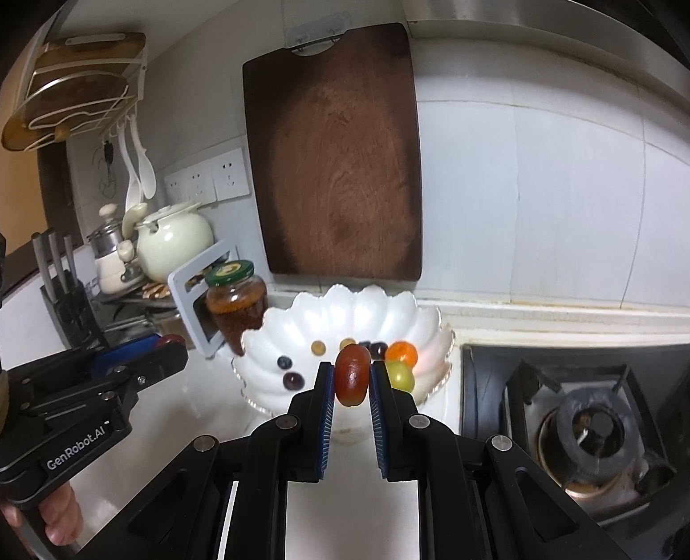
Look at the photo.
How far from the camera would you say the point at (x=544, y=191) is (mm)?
305 millimeters
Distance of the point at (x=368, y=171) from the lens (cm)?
35.6 centimeters
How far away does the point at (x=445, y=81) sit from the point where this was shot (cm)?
28.5 centimeters
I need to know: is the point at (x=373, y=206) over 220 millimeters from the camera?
yes
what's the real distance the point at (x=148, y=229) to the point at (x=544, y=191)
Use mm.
630 millimeters
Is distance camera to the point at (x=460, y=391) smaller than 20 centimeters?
no
